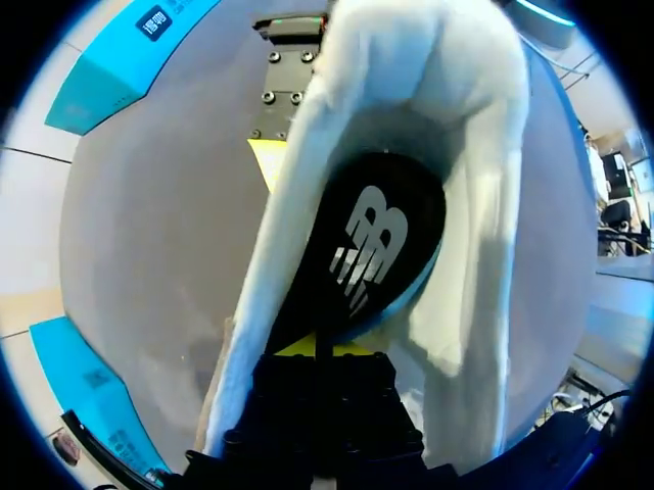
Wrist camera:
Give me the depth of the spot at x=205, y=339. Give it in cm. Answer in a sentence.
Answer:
The distance from the camera to the spot at x=205, y=339 is 14.7 centimetres.
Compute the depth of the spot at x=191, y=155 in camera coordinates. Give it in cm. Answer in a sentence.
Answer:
Along the camera's viewing axis, the spot at x=191, y=155 is 14.5 centimetres out.
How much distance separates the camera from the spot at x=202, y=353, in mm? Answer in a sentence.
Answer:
From the viewpoint of this photo, the spot at x=202, y=353 is 148 millimetres away.
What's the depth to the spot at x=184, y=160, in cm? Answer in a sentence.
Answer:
From the viewpoint of this photo, the spot at x=184, y=160 is 14.6 centimetres away.
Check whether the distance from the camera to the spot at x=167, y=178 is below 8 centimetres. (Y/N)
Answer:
N
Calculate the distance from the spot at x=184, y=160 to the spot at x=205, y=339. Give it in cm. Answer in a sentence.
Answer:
A straight line from the spot at x=184, y=160 to the spot at x=205, y=339 would be 15.2 centimetres long.
